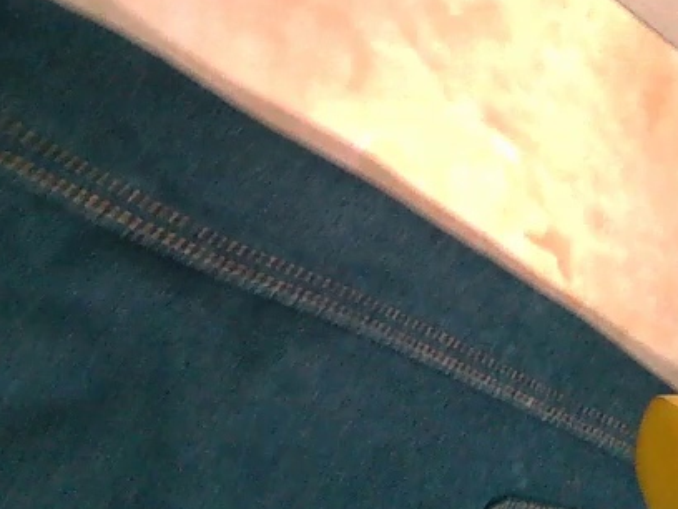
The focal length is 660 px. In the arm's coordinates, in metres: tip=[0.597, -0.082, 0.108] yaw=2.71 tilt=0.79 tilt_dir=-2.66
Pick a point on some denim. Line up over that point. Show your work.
Denim: pixel (241, 371)
Where the gripper would land: (141, 363)
Offset right in the picture ≈ 0.027 m
Offset up in the picture ≈ -0.004 m
Picture right, in the arm's axes = (cos(yaw), sin(yaw)) = (cos(2.71), sin(2.71)) = (-0.908, 0.418)
Picture up, in the arm's axes = (-sin(yaw), cos(yaw)) = (-0.418, -0.908)
Move = offset right × picture right + offset up × picture up = 0.027 × (-0.908, 0.418) + (-0.004) × (-0.418, -0.908) = (-0.023, 0.015) m
Goal = tip + move = (0.597, -0.082) + (-0.023, 0.015) = (0.574, -0.067) m
Distance to move = √((-0.023)² + 0.015²) = 0.027 m
Already lined up (within 0.02 m)? 0.027 ≥ 0.02, so no
